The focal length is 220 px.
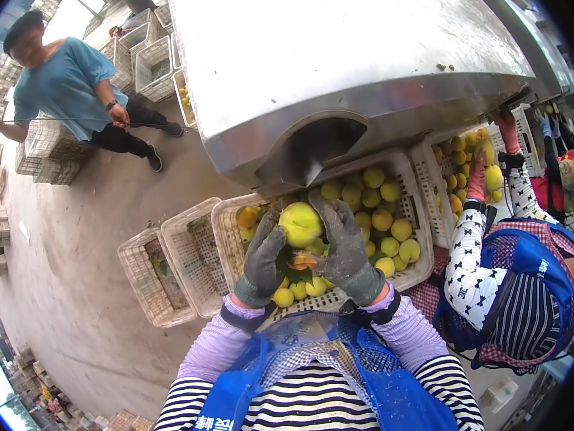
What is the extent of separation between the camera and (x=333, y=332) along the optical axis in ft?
1.182

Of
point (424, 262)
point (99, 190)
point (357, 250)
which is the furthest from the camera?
point (99, 190)

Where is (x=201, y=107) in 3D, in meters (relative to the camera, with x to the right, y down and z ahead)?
(-0.089, -0.114, 0.199)

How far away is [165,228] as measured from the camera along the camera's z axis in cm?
97.8

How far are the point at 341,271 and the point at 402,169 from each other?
0.411m

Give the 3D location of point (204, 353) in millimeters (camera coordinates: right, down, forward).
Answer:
(-134, 233, 296)

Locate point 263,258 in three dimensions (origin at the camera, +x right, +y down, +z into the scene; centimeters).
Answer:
(-3.1, 5.8, 29.4)

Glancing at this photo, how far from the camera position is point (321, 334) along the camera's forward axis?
1.159 feet

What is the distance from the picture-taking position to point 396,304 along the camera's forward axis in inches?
11.75

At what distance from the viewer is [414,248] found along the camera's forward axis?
0.516 metres

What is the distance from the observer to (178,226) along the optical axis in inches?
44.09

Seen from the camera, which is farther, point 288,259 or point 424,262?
point 424,262

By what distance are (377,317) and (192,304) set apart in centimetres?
97.1

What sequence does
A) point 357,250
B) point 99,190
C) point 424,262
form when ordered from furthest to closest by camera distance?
point 99,190 → point 424,262 → point 357,250

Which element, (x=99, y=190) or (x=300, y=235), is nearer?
(x=300, y=235)

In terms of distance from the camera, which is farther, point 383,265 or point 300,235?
point 383,265

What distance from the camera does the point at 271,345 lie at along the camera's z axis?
35.7 centimetres

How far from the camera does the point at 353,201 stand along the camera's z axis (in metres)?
0.591

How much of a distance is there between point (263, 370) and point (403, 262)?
0.503 meters

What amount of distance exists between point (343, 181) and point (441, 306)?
0.445 m

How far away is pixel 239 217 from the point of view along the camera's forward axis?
23.26 inches

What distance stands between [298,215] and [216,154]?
13.7 centimetres

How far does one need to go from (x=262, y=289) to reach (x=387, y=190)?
0.455 m
